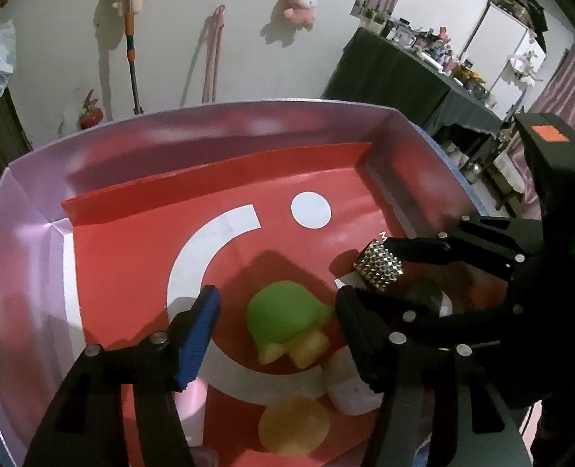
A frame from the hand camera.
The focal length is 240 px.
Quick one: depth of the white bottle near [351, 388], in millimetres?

106 millimetres

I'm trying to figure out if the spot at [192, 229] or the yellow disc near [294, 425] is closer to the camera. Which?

the yellow disc near [294, 425]

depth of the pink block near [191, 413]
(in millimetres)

86 millimetres

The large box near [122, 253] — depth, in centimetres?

13.0 centimetres

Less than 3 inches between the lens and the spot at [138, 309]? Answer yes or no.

no

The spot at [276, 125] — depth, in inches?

6.1 inches

